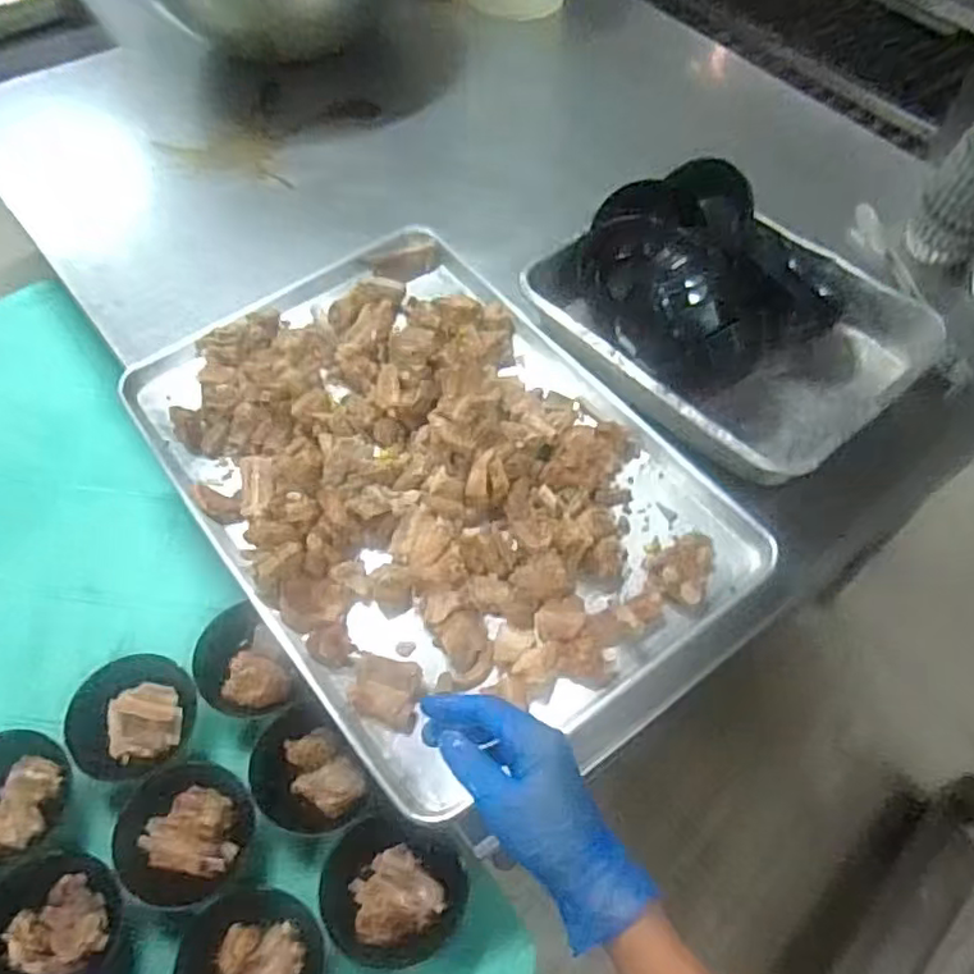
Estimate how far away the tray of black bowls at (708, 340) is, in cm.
88.3
